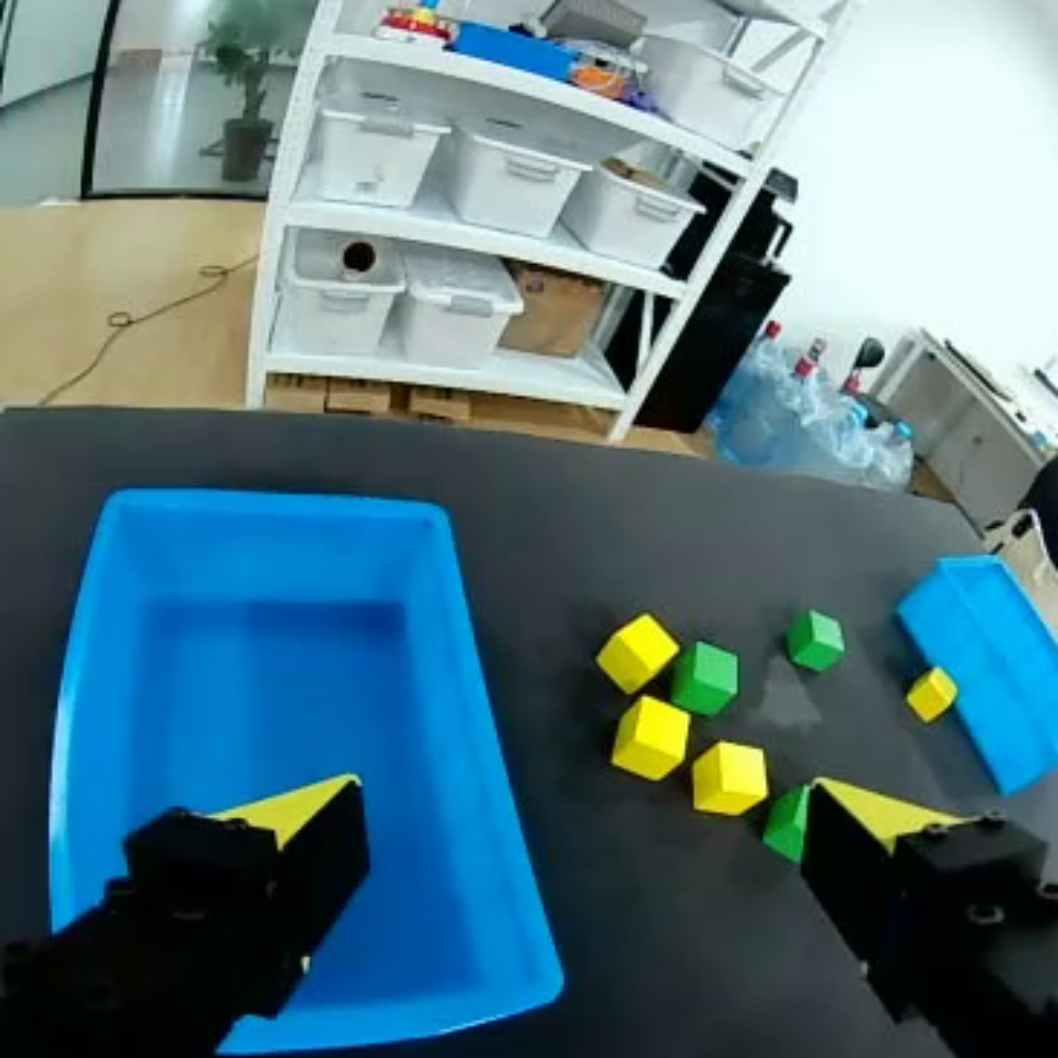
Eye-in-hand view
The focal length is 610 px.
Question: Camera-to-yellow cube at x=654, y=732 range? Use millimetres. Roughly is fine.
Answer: It's 306mm away.

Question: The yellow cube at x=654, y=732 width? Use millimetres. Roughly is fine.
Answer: About 37mm, judging by the image.

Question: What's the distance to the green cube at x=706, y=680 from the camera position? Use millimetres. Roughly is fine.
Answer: Roughly 346mm from the viewpoint.

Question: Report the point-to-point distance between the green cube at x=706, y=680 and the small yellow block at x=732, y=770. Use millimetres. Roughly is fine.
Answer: I get 58mm.

